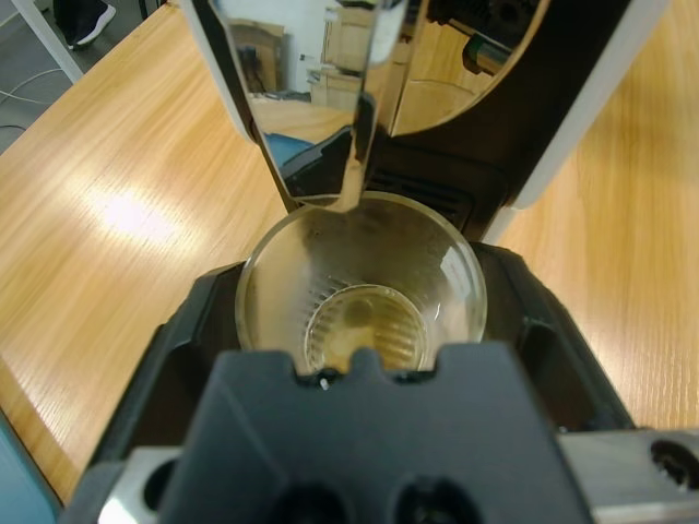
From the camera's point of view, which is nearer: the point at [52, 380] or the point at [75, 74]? point at [52, 380]
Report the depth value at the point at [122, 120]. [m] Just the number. 0.291
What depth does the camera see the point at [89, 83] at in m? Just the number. 0.318
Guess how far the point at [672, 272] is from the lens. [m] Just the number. 0.209
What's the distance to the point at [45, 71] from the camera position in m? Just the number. 1.553
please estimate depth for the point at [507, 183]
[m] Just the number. 0.091
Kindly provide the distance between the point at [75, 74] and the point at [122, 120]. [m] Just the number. 1.449
